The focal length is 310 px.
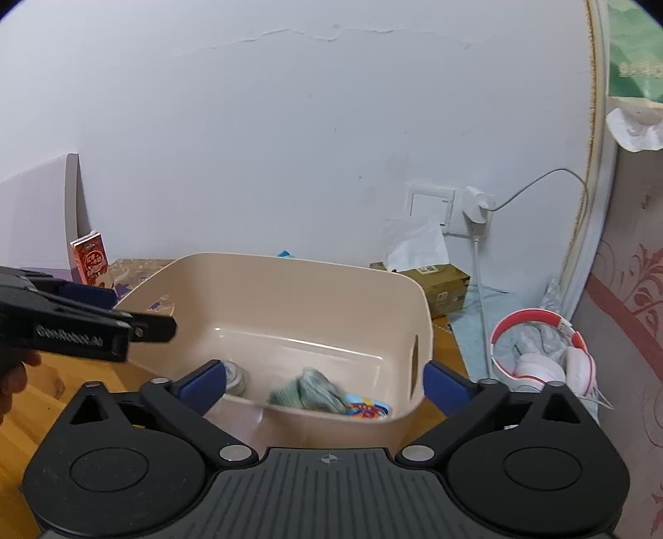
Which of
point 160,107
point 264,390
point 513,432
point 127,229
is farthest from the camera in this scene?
point 127,229

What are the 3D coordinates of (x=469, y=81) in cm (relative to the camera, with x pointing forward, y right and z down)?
(41.1, 24.3, -36.8)

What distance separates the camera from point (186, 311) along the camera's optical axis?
14.88 inches

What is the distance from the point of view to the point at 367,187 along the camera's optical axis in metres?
0.54

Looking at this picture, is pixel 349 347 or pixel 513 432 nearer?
pixel 513 432

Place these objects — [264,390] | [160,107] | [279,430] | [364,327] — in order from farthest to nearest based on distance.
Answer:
[160,107], [364,327], [264,390], [279,430]

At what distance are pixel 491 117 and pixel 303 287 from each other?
1.483 ft

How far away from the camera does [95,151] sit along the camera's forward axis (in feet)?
1.73

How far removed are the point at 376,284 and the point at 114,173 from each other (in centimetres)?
65.4

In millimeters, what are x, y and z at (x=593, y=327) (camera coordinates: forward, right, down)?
(465, 544, 78)

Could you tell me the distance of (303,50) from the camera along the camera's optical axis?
0.42m

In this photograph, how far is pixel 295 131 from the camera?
1.631ft

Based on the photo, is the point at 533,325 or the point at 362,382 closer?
the point at 362,382

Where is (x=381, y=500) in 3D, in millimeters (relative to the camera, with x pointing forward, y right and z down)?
(44, 9, 36)

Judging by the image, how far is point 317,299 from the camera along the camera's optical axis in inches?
14.66

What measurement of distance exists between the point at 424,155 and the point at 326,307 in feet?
1.10

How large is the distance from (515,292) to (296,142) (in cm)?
55.5

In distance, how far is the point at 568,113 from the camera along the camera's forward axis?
0.40 m

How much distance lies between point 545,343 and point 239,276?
0.52 m

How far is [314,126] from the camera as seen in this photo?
491 mm

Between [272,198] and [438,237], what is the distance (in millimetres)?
313

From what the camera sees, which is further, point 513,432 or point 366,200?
point 366,200

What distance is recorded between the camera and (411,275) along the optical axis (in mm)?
443
